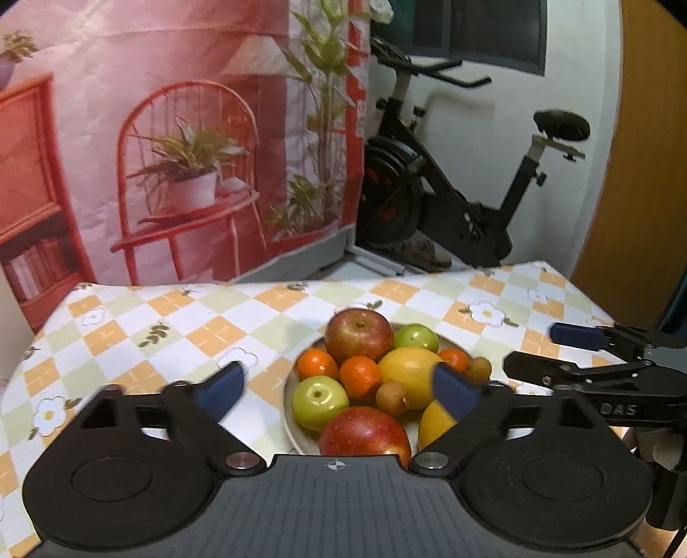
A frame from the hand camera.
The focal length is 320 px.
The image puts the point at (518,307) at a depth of 42.4 centimeters.
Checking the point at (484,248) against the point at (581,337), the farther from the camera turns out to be the point at (484,248).
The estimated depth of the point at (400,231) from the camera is 136.9 centimeters.
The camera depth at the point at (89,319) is 36.2 centimeters.
